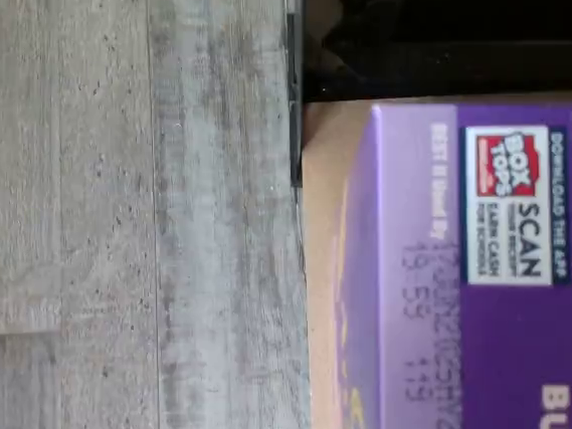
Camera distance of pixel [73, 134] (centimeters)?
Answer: 37.7
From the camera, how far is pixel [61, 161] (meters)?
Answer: 0.375
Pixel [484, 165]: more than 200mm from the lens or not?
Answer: No
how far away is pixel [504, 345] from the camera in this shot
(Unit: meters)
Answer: 0.092
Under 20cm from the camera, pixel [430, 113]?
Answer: Yes
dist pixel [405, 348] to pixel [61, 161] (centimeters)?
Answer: 32.6
